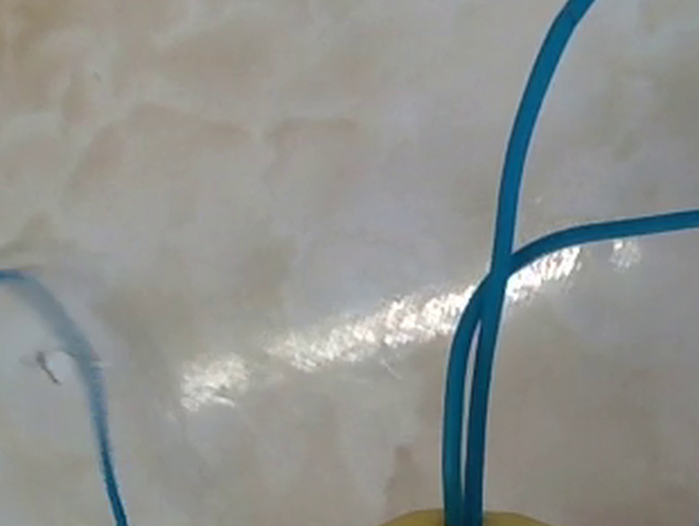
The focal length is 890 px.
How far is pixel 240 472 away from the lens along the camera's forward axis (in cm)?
17.7

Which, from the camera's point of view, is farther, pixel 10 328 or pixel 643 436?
pixel 10 328

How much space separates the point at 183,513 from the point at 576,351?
0.085 meters

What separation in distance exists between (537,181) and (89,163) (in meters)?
0.092

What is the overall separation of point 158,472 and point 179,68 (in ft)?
0.263

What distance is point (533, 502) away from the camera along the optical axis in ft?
0.513

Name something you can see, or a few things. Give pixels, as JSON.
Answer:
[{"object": "thin blue cable", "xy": [508, 217]}]

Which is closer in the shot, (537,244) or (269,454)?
(537,244)

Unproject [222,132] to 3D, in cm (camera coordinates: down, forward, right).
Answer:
(-2.5, 17.5, -2.4)

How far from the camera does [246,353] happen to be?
0.175 meters

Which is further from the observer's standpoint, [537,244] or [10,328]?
[10,328]

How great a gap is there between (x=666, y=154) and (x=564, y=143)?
0.057 feet

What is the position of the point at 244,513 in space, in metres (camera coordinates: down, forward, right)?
(0.048, 0.177, -0.020)

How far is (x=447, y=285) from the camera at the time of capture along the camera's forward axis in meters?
0.160

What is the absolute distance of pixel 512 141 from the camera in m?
0.154

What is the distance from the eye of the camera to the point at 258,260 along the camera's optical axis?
0.173 metres

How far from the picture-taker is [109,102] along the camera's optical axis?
184 mm

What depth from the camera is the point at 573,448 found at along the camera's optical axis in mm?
153
